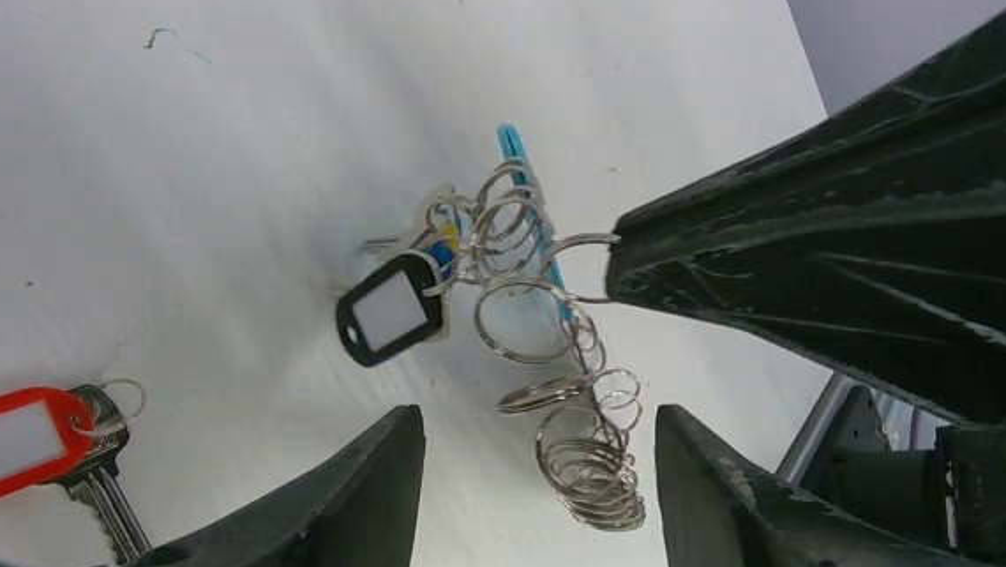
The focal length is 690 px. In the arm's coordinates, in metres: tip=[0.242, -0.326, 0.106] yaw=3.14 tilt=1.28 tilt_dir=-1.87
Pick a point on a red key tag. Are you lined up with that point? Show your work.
Red key tag: at (29, 438)
Going straight down, the gripper lands at: (326, 455)
Offset right in the image ≈ -0.077 m
Offset up in the image ≈ -0.001 m
Image right, in the arm's axes = (cos(yaw), sin(yaw)) = (cos(3.14), sin(3.14)) = (-1.000, 0.002)
Image up, in the arm's axes = (-sin(yaw), cos(yaw)) = (-0.002, -1.000)
Move = offset right × image right + offset up × image up = -0.077 × (-1.000, 0.002) + (-0.001) × (-0.002, -1.000) = (0.077, 0.001) m
Goal = tip + move = (0.242, -0.326) + (0.077, 0.001) = (0.319, -0.325) m
Length of the move = √(0.077² + 0.001²) = 0.077 m
Lined up (within 0.02 m)? 0.077 ≥ 0.02, so no
